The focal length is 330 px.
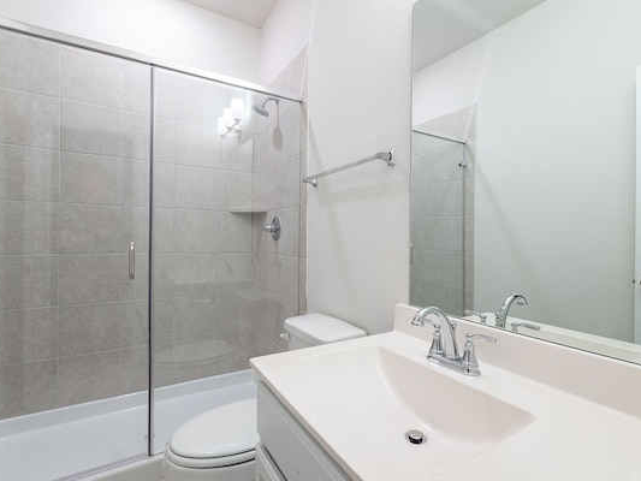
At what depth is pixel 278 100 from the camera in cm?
195

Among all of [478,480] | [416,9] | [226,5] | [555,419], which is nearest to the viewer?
[478,480]

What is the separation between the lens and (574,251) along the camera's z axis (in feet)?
2.31

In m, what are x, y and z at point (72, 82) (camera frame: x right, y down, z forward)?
(-1.35, -0.87, 1.87)

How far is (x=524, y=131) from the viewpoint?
0.80m

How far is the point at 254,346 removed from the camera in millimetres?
2107

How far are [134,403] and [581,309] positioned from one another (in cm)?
225

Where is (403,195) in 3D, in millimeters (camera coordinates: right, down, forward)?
(296, -159, 1138)

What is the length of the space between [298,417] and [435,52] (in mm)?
1102

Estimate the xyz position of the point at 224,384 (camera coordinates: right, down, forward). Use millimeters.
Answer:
(-586, 887, 2054)

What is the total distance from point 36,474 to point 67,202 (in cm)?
130

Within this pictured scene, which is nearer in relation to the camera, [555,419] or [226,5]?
[555,419]

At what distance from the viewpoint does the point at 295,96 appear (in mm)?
1899

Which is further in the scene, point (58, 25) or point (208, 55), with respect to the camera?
point (208, 55)

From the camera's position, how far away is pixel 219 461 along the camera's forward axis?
108 centimetres

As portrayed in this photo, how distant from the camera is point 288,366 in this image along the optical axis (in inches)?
33.1

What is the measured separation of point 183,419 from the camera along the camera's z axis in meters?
1.80

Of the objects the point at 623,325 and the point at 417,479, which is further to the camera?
the point at 623,325

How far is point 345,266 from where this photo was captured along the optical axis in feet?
4.72

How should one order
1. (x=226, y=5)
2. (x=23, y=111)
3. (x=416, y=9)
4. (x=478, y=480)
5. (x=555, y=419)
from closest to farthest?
(x=478, y=480)
(x=555, y=419)
(x=416, y=9)
(x=23, y=111)
(x=226, y=5)

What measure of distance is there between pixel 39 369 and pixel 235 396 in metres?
1.04

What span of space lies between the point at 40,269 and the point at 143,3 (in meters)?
1.74

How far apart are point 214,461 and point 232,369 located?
3.37 ft
